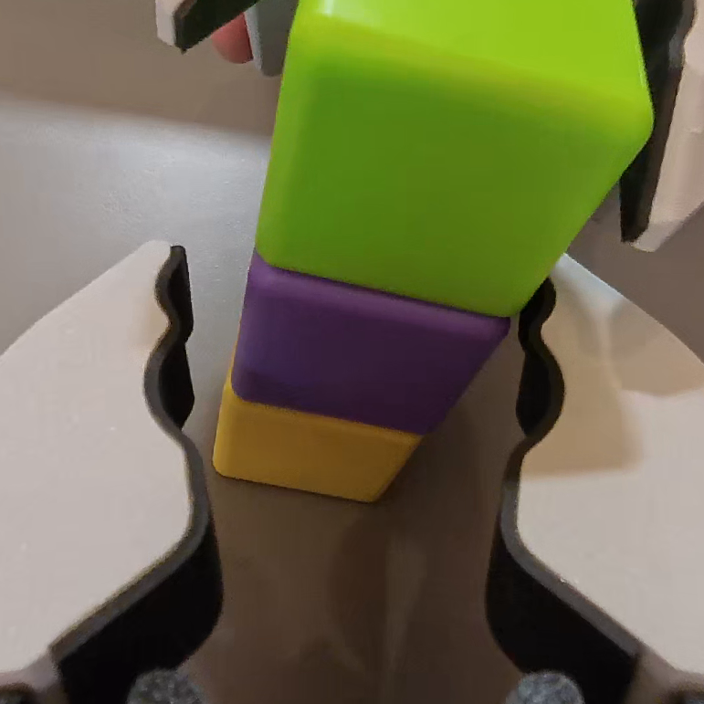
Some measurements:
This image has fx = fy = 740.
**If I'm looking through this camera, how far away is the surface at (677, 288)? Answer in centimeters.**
24.5

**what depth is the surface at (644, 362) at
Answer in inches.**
3.8

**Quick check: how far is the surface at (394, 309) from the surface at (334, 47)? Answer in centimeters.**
4.3

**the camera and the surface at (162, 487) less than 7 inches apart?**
Yes.

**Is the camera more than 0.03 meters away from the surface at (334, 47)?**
Yes.

